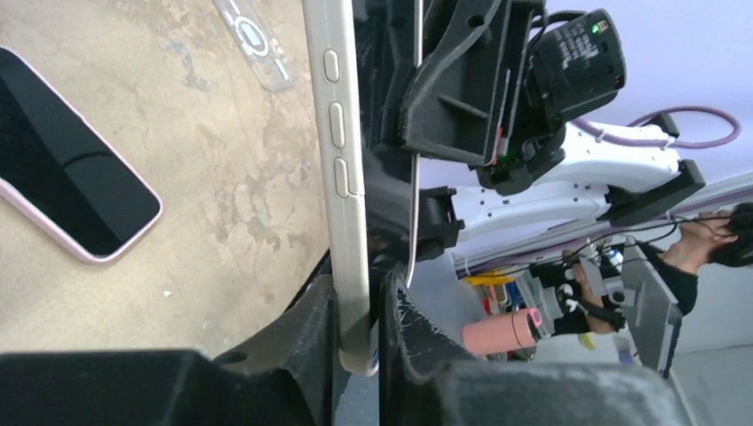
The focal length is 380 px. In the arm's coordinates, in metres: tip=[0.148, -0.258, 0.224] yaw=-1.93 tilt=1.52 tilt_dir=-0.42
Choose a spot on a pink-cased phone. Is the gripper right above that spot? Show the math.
Pink-cased phone: pixel (14, 197)
Going straight down, the gripper lands at: (93, 370)
Gap right in the picture ≈ -0.088 m
Gap up in the picture ≈ 0.081 m
Picture right, in the arm's axes = (cos(yaw), sin(yaw)) = (cos(-1.93), sin(-1.93)) = (-0.352, -0.936)
Picture up, in the arm's axes = (-sin(yaw), cos(yaw)) = (0.936, -0.352)
Move = gap right × picture right + gap up × picture up = -0.088 × (-0.352, -0.936) + 0.081 × (0.936, -0.352) = (0.107, 0.054) m
New position = tip + move = (0.148, -0.258) + (0.107, 0.054) = (0.255, -0.204) m
Distance to move = √(0.107² + 0.054²) = 0.120 m
Lined up (within 0.02 m)? 0.120 ≥ 0.02, so no
